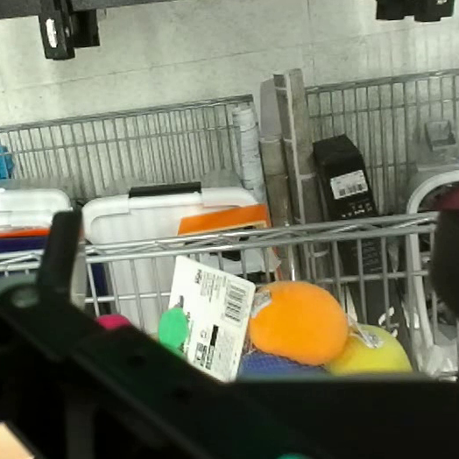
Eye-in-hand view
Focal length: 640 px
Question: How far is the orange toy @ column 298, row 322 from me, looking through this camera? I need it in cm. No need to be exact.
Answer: Maybe 53 centimetres.

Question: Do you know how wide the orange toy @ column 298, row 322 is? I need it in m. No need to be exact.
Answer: 0.08 metres or so.

